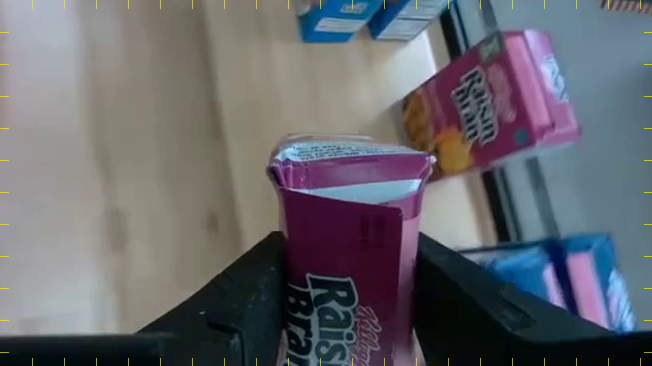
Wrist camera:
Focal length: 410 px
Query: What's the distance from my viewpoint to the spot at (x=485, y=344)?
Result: about 2.6 inches
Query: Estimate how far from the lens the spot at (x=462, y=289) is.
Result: about 2.9 inches
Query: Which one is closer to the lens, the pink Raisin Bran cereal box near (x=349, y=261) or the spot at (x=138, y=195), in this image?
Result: the pink Raisin Bran cereal box near (x=349, y=261)
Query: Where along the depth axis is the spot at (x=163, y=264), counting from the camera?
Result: about 11.5 inches
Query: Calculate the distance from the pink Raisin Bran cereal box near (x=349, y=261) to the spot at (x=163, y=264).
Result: about 9.6 inches
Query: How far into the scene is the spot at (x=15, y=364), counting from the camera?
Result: about 1.3 inches
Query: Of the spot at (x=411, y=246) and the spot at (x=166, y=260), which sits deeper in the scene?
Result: the spot at (x=166, y=260)
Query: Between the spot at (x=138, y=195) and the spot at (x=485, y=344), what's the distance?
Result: about 11.2 inches
